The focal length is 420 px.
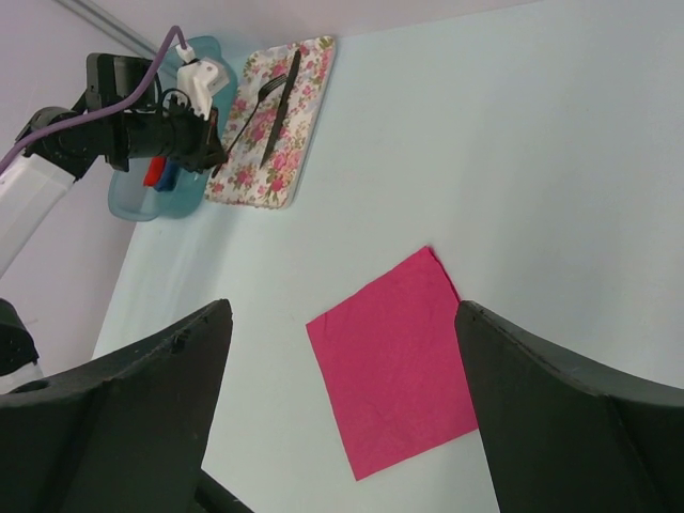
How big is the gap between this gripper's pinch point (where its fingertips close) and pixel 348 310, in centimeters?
38.6

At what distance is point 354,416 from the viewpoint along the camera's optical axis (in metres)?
0.493

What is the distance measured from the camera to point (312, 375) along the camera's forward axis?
1.780 feet

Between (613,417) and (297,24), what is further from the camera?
(297,24)

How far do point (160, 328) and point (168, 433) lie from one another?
0.729 meters

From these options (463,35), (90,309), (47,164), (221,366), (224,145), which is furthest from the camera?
(90,309)

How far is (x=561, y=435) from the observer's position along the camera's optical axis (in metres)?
0.076

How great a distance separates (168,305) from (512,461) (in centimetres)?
75.6

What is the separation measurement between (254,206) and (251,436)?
35.0 centimetres

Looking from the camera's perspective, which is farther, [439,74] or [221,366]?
[439,74]

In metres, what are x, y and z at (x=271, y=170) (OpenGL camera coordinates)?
(-0.122, 0.143, -0.681)

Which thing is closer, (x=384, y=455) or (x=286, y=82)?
(x=384, y=455)

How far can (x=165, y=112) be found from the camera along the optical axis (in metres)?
0.512

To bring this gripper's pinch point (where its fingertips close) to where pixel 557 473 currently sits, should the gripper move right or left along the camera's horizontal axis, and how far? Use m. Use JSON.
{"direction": "right", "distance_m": 0.041}

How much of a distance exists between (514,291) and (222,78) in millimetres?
455

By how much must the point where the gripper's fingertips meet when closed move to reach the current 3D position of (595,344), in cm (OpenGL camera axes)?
(22.6, -6.1, -22.5)

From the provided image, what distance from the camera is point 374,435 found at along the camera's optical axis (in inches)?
18.58

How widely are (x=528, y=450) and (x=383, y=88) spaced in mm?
575

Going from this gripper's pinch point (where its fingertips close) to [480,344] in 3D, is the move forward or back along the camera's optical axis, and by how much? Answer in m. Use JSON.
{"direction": "back", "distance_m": 0.026}

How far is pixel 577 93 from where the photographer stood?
1.430 feet

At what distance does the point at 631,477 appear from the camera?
0.061m

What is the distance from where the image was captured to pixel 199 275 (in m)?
0.729

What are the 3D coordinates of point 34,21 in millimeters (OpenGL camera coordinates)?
(-559, 423, -742)

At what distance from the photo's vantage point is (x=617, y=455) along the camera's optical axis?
0.200ft

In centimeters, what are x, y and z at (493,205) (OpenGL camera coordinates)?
(16.1, 5.8, -45.9)

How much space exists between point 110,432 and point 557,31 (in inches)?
21.99

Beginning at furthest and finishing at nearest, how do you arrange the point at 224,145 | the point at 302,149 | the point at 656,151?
the point at 224,145 → the point at 302,149 → the point at 656,151
